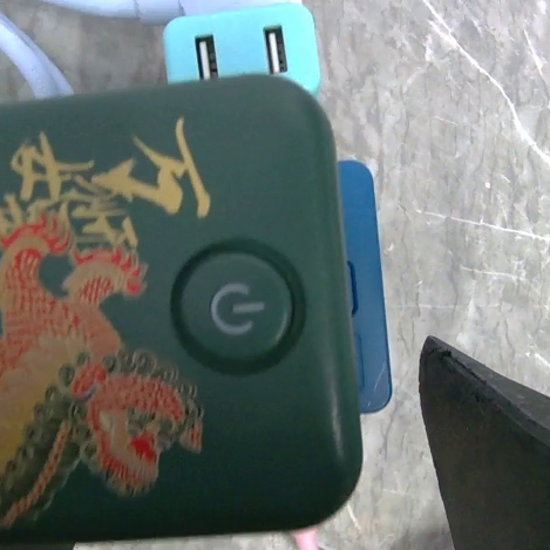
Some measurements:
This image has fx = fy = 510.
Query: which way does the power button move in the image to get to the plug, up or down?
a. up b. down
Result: a. up
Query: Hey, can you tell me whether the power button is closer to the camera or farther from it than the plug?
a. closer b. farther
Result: a. closer
